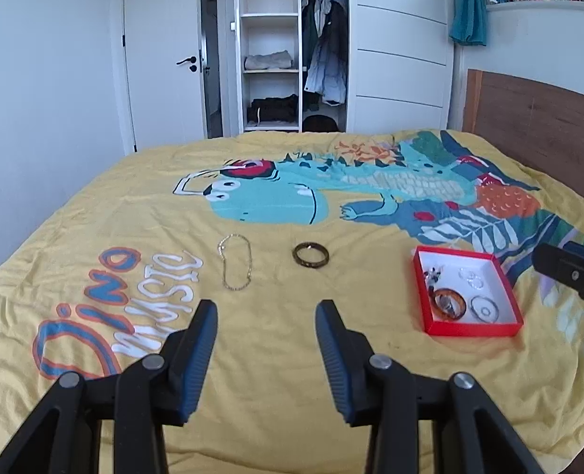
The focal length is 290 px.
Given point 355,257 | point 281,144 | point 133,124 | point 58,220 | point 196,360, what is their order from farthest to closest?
1. point 133,124
2. point 281,144
3. point 58,220
4. point 355,257
5. point 196,360

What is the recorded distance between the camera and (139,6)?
1.501m

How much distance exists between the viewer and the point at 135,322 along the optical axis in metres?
0.410

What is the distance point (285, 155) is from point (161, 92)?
4.732ft

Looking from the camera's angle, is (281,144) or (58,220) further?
(281,144)

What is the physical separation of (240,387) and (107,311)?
27.6 cm

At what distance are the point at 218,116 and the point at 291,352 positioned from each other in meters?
1.995

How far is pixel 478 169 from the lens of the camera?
0.933 metres

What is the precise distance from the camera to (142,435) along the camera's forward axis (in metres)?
0.048

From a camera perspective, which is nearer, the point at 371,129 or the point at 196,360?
the point at 196,360

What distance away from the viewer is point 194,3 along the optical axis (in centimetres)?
140.8

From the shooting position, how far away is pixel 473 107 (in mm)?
1339

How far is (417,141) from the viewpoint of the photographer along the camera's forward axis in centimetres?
124.1

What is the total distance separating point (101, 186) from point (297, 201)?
0.751 metres

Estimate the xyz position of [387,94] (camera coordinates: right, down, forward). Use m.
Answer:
(0.615, -0.878, 1.591)

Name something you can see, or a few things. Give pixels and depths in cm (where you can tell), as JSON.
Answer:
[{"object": "door", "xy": [165, 55], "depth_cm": 167.1}, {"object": "dark bangle", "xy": [310, 254]}, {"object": "wooden headboard", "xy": [555, 121]}, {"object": "amber bangle", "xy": [449, 303]}, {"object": "gold chain", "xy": [236, 262]}, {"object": "open wardrobe", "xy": [295, 55], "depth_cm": 165.4}]

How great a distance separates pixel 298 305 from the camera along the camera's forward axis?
0.486 metres

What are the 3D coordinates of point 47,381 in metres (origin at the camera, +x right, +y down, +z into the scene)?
(-0.362, 0.225, 0.281)
